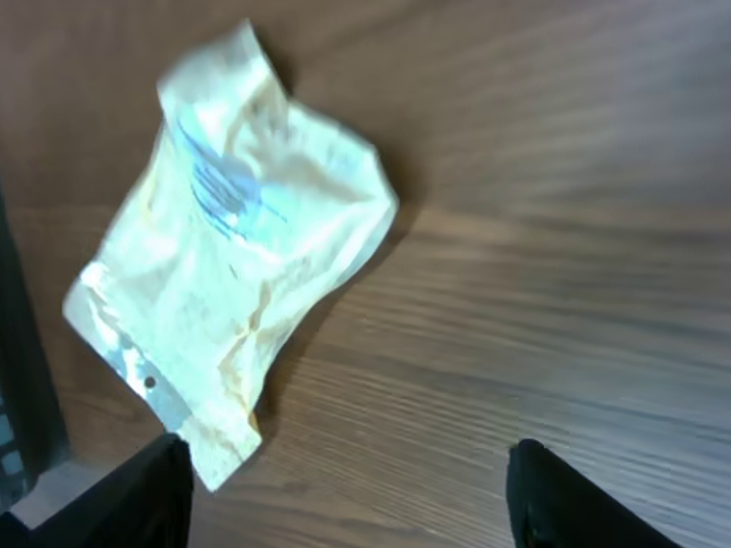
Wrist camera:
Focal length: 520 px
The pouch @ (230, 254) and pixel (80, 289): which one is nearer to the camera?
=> pouch @ (230, 254)
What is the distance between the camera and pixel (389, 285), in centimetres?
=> 23.1
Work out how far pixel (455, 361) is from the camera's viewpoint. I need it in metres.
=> 0.220
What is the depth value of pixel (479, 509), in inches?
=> 9.1
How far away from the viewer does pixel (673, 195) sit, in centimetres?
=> 16.0
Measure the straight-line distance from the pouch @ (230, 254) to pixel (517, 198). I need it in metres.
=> 0.127
